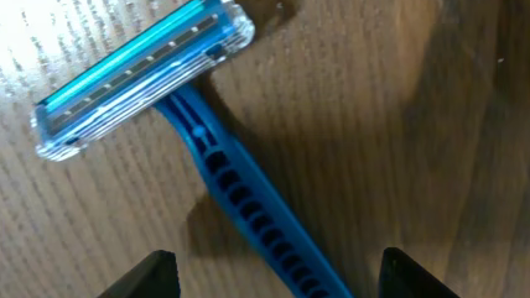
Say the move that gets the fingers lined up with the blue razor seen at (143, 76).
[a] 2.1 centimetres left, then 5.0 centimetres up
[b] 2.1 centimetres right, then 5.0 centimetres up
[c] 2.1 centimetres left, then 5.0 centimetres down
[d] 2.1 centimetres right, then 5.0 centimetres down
a
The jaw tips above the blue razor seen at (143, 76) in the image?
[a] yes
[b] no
b
